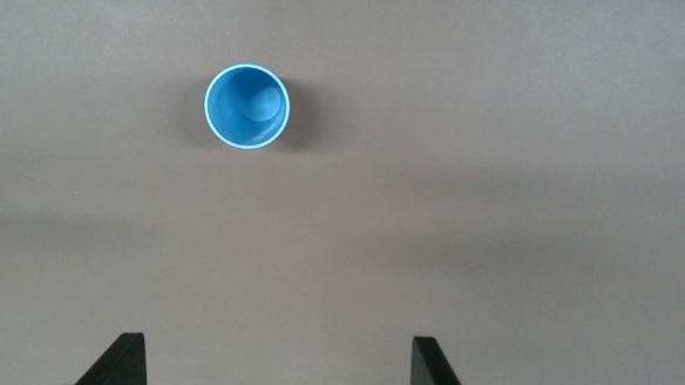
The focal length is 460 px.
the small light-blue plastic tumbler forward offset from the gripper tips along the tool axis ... 367 millimeters
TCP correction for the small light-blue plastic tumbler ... left 62 millimeters and up 113 millimeters
